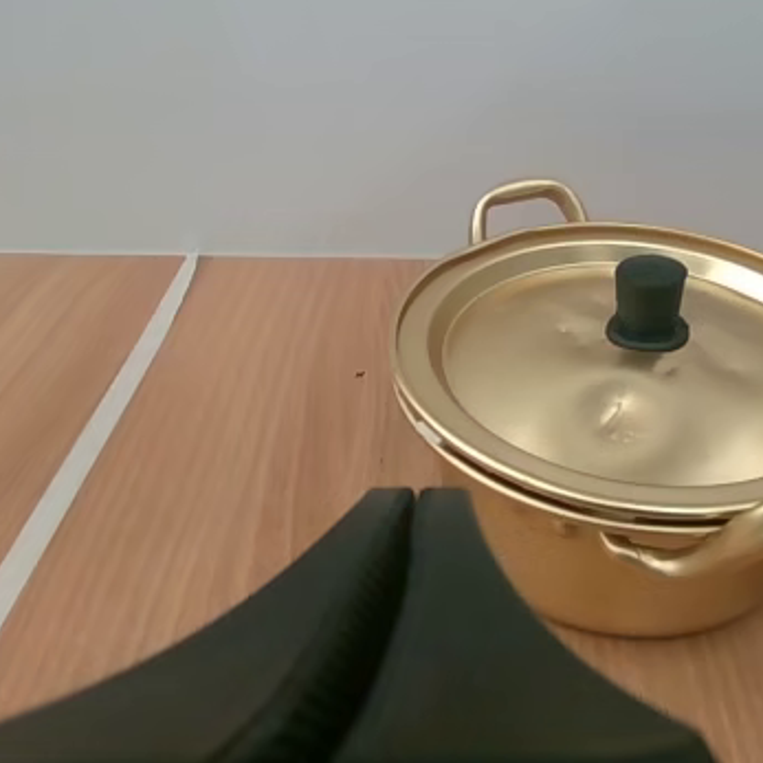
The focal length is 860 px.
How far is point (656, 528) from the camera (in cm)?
22.3
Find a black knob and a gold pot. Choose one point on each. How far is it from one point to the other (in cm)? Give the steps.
Black knob: at (649, 324), depth ≈ 27.8 cm
Gold pot: at (658, 403), depth ≈ 26.2 cm
Offset in the image plane ≈ 2.4 cm
Depth offset = 27.8 - 26.2 = 1.6 cm
Total distance = √(offset in the image plane² + depth offset²) = √(2.4² + 1.6²) = 2.9 cm
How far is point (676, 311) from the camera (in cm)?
28.1
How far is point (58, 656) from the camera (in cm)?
26.3
